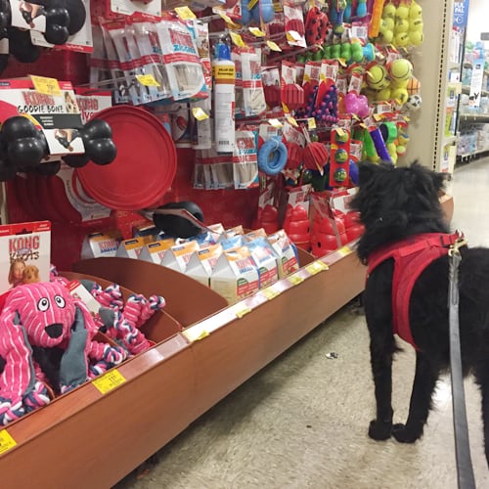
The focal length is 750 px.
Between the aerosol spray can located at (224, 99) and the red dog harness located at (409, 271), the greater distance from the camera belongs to the aerosol spray can.
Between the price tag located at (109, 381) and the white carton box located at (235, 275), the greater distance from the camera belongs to the white carton box.
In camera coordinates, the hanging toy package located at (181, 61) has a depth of 1.59 m.
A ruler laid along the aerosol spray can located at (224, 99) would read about 0.26 m.
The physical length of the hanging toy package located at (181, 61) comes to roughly 0.17 m.
